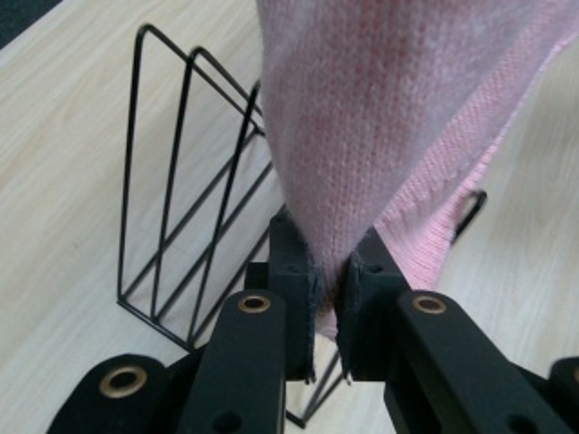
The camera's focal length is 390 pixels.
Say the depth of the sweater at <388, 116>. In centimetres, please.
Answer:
Maybe 7.1 cm.
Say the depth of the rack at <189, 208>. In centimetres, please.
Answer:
Maybe 33.1 cm.
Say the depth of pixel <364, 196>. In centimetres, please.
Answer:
Maybe 8.1 cm.
